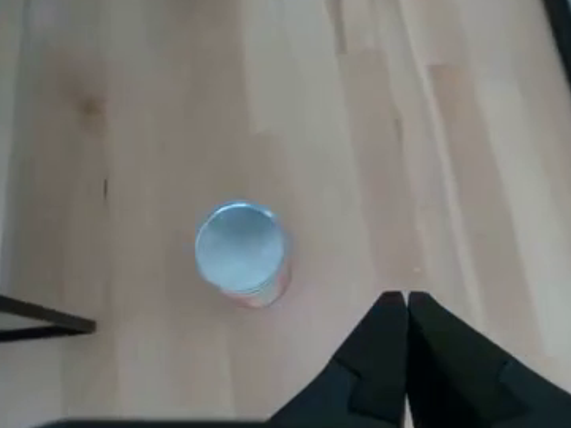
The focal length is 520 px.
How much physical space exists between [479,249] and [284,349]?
0.205 metres

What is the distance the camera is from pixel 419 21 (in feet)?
1.816

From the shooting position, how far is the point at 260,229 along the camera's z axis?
0.385 metres

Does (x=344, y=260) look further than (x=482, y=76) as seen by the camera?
No

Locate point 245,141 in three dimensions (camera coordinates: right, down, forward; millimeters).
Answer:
(-37, -70, 518)

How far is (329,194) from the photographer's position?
49.7cm

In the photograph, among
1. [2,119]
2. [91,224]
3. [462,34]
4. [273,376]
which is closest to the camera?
[2,119]

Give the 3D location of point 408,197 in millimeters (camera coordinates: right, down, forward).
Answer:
(121, -16, 492)

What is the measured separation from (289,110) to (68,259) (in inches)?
9.86

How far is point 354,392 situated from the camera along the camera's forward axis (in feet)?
0.204

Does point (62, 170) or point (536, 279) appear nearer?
point (536, 279)

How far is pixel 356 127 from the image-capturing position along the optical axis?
0.518 metres

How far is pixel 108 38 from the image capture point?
56.2cm

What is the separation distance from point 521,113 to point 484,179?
0.088 m

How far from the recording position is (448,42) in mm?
544

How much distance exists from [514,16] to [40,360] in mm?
584

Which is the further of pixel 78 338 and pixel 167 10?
pixel 167 10

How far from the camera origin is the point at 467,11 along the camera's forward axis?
55.5cm

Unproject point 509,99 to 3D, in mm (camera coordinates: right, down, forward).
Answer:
(236, -121, 519)

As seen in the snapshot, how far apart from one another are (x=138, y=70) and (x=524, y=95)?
15.73 inches

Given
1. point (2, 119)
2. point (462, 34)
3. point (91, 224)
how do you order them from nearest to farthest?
point (2, 119)
point (91, 224)
point (462, 34)

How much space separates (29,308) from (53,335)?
0.116m

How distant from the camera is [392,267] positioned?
0.471 meters
